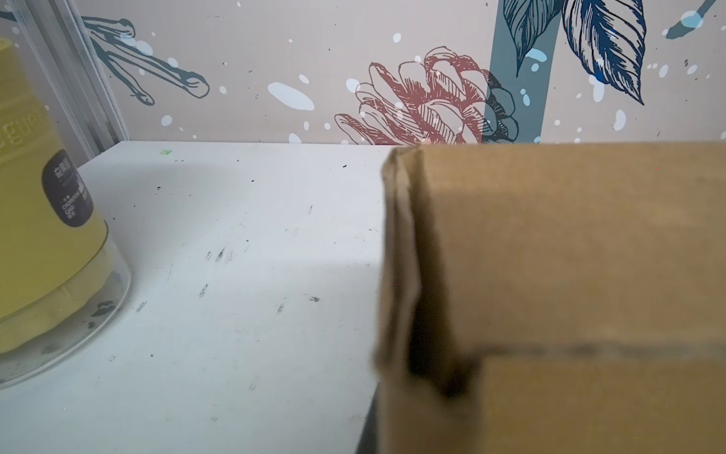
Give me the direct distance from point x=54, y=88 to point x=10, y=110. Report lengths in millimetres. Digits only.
369
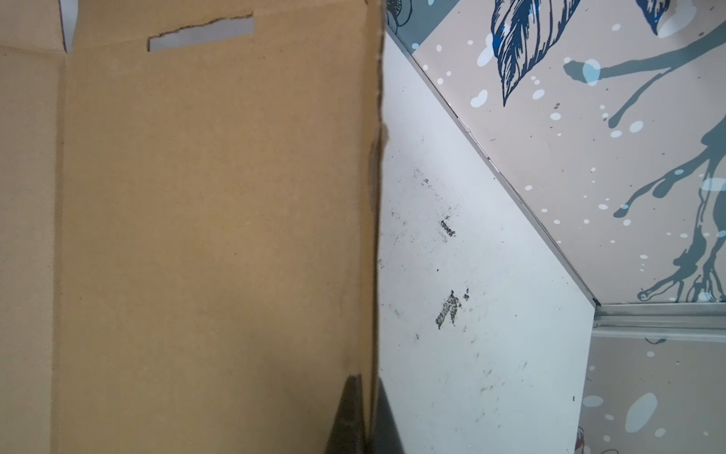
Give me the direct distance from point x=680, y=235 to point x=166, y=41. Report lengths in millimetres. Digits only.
617
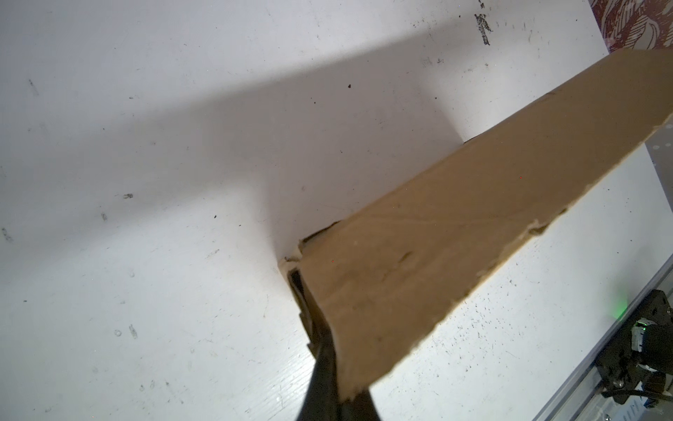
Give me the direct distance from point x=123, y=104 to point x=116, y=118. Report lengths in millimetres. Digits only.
15
